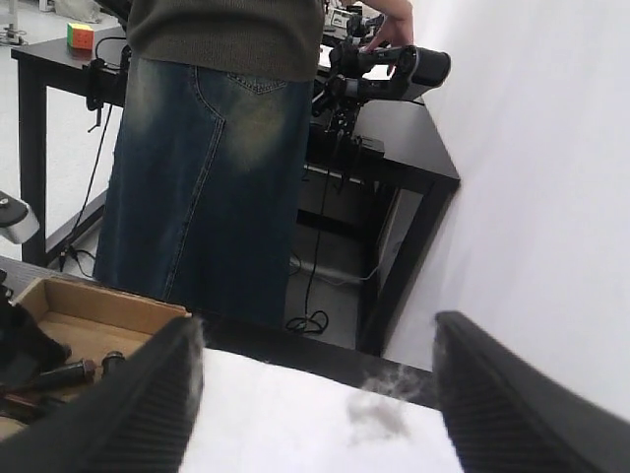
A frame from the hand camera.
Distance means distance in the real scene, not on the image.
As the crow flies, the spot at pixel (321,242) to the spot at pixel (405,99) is 125 cm.
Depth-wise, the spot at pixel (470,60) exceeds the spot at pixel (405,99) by 44 cm.
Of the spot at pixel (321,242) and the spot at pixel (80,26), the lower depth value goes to the spot at pixel (80,26).
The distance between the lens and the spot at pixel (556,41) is 91 cm.
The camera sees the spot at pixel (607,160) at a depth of 66 cm.
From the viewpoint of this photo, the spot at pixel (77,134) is 250 cm away.
